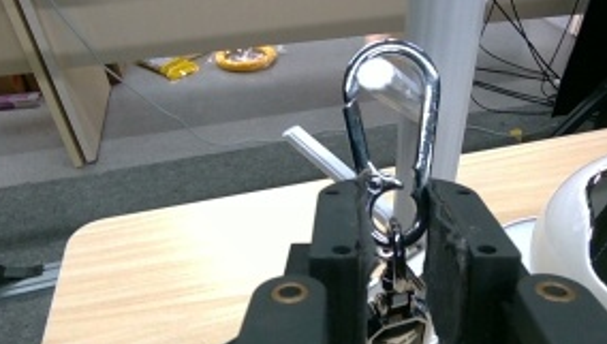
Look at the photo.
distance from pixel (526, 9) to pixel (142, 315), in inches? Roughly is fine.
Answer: 67 in.
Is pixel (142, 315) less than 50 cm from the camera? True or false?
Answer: True.
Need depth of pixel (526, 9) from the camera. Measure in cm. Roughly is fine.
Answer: 158 cm.
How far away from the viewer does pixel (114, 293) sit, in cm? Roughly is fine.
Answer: 33 cm.
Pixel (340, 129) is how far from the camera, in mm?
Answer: 1820 mm.
